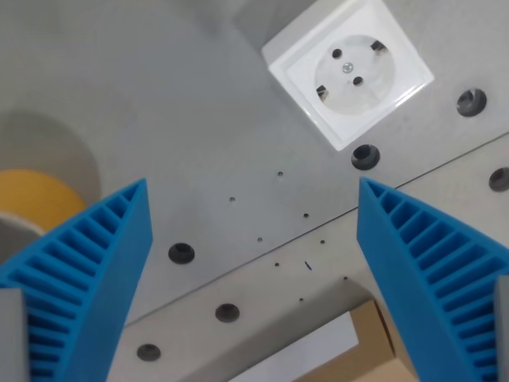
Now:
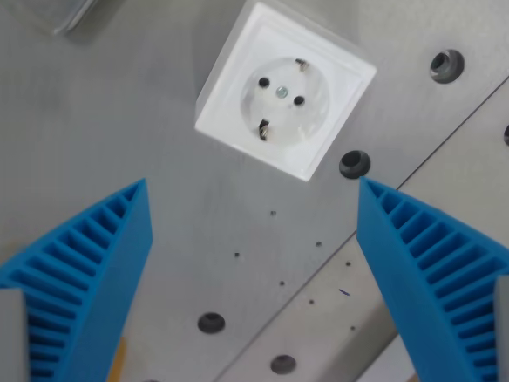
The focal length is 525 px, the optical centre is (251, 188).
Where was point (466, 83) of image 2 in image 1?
[481, 122]
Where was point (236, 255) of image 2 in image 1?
[231, 199]
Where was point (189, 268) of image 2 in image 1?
[186, 196]
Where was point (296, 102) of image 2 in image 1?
[355, 81]
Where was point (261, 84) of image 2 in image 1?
[333, 53]
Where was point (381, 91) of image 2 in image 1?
[414, 102]
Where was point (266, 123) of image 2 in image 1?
[324, 89]
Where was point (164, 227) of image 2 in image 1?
[181, 150]
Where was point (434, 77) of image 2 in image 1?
[457, 108]
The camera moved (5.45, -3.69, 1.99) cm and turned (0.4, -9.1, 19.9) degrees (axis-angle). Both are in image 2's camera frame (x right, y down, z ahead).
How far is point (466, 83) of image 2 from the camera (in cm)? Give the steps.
Match in image 1: (481, 122)
Lens distortion: small
Without the rotation = (481, 122) rotated by (-0.4, 9.1, -19.9) degrees = (546, 25)
Parallax in x = 546 - 466 = 80 px
Pixels from centre = 546 - 251 = 295 px
Depth = (focal length × move right - pixels from centre × move ahead) / parallax = (525 × 5.45 - 295 × 1.99) / 80 = (2861.25 - 587.05) / 80 = 2274.2 / 80 = 28.4 cm
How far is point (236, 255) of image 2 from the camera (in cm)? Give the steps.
Match in image 1: (231, 199)
Lens distortion: small
Without the rotation = (231, 199) rotated by (-0.4, 9.1, -19.9) degrees = (319, 194)
Parallax in x = 319 - 236 = 83 px
Pixels from centre = 319 - 251 = 68 px
Depth = (focal length × move right - pixels from centre × move ahead) / parallax = (525 × 5.45 - 68 × 1.99) / 83 = (2861.25 - 135.32) / 83 = 2725.93 / 83 = 32.8 cm
